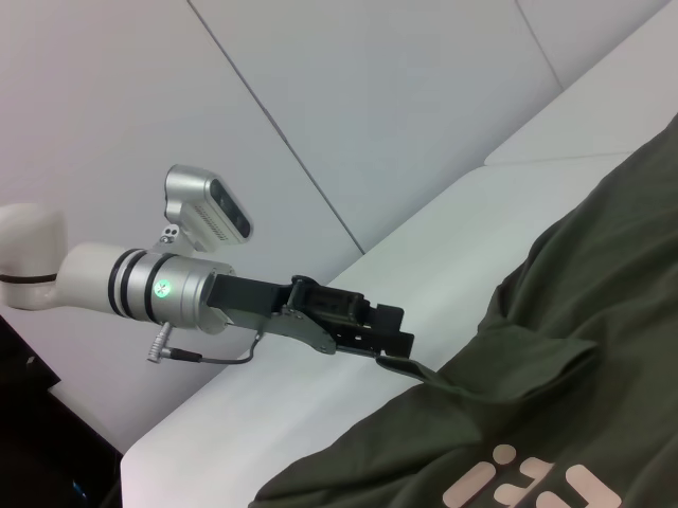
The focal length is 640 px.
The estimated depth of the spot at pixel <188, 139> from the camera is 782 mm.
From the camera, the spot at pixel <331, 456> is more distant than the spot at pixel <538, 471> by 102 mm.
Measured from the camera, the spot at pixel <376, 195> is 875 mm away.
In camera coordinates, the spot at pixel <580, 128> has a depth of 759 mm.
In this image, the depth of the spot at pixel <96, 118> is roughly 744 mm.
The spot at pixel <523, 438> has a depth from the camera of 362 mm.
